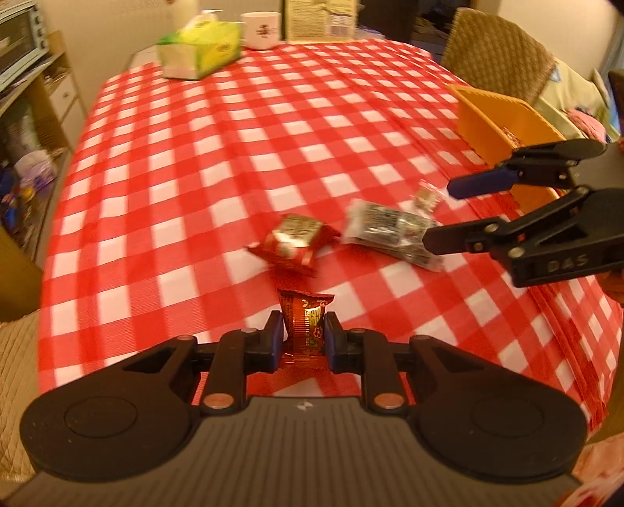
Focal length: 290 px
Q1. the camera and pixel (x=275, y=297) more than 9 cm apart?
A1. Yep.

Q2. the camera and pixel (x=353, y=254) more than 10 cm apart?
A2. Yep.

Q3. the camera and pixel (x=218, y=333) more than 26 cm apart?
A3. Nope.

Q4. the camera and pixel (x=185, y=353) more than 4.8 cm apart?
A4. Yep.

Q5. the camera and pixel (x=142, y=339) more than 30 cm apart?
A5. Nope.

Q6. the camera and pixel (x=539, y=359) more than 9 cm apart?
A6. Yep.

Q7. What's the camera's distance to pixel (x=429, y=64)?
A7. 58 cm.

Q8. dist pixel (x=353, y=254) to pixel (x=275, y=297)?
A8. 7 cm.

